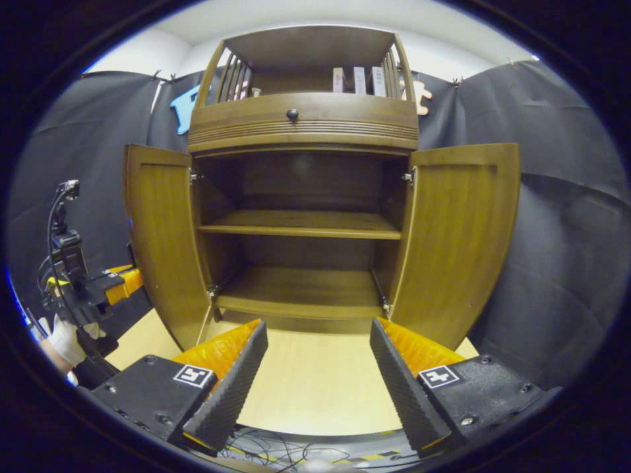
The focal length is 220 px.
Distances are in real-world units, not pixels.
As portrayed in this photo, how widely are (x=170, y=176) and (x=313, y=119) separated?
30.8 cm

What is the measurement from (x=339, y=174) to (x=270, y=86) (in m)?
0.487

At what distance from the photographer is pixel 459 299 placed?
235 millimetres

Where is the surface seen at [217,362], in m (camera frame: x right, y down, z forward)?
(-0.050, 0.072, 0.081)

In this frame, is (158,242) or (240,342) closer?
(240,342)

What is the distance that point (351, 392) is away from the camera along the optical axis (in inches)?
12.60

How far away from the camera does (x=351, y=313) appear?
49.0 cm

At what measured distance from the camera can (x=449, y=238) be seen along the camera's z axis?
0.886ft

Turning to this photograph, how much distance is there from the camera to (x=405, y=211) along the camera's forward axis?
1.330 ft

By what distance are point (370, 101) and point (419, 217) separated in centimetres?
28.0

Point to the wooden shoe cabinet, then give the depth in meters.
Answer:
[304,124], 0.354 meters

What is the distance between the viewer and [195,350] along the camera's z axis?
87 millimetres

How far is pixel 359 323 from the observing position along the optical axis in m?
0.562

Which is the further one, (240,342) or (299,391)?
(299,391)

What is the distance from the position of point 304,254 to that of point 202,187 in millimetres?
443

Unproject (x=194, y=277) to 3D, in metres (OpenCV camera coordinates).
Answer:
(-0.285, 0.106, 0.429)

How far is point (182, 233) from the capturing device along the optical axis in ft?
1.274

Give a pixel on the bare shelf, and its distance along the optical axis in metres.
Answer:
(300, 224), 0.461 metres

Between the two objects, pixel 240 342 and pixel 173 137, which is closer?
pixel 240 342
